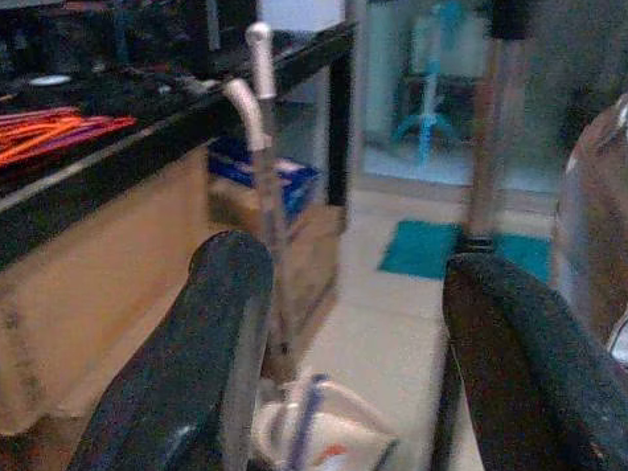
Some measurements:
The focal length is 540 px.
Kindly provide the distance between the spot at column 48, row 397 and the spot at column 56, row 357. In centimetres, please. Answer in JSON.
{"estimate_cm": 4.8}
The spot at column 521, row 351: less than 10 centimetres from camera? Answer in JSON.
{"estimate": true}
Let me know the depth of the spot at column 336, row 434. In centimetres, please. Answer in JSON.
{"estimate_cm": 109.1}
Please report the distance between the lens and the spot at column 510, row 367. In centimetres, please. Answer in JSON.
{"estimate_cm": 7.3}
Between the spot at column 328, row 381 and the spot at column 56, row 357, which is at greater depth? Answer in JSON.
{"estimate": "spot at column 328, row 381"}
